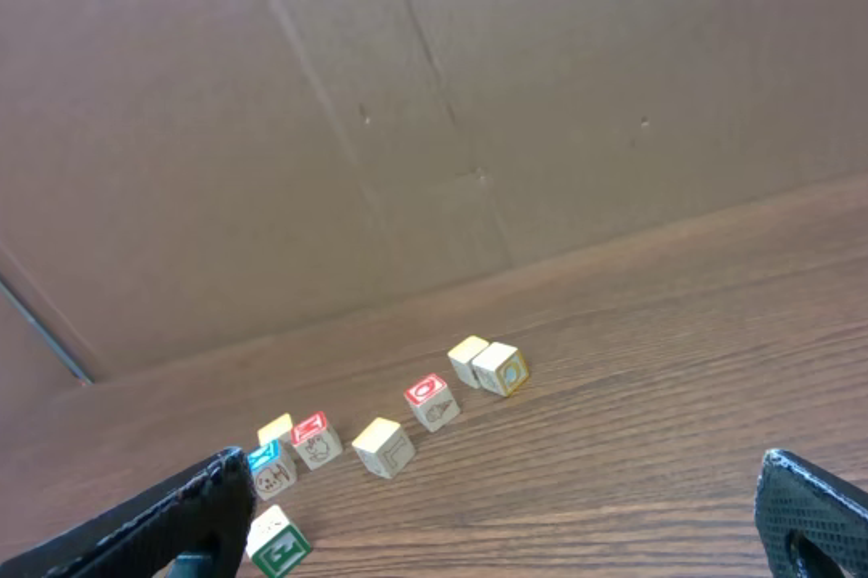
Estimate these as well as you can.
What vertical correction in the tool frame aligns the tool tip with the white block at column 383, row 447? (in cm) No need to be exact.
down: 20 centimeters
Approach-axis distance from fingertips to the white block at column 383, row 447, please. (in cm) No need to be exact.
~23 centimeters
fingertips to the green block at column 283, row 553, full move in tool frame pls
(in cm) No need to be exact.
left: 15 centimeters; down: 24 centimeters; forward: 17 centimeters
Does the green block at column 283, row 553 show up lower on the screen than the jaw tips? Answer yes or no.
yes
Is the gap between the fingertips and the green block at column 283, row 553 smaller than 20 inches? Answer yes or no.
yes
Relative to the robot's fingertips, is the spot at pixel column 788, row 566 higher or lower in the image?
lower
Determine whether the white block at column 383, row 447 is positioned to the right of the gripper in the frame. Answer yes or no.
no
